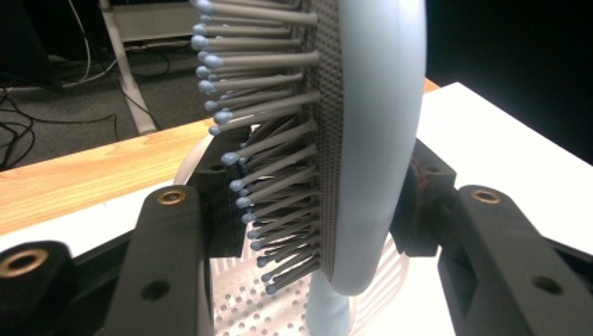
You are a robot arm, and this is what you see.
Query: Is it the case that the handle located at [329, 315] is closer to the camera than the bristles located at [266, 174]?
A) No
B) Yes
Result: A
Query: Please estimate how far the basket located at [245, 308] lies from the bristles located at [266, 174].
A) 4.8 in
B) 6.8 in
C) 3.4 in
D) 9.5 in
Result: B
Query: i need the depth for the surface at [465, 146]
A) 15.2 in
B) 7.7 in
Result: A
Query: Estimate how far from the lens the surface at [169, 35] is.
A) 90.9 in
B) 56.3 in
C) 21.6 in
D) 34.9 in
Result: B
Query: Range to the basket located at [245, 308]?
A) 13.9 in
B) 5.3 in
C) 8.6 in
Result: C
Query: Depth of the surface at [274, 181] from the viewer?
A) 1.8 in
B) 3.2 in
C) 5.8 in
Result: B
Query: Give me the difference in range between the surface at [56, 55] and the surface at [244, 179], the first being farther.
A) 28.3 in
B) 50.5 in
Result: B
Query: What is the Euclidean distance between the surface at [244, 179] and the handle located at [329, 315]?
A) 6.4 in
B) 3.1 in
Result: B
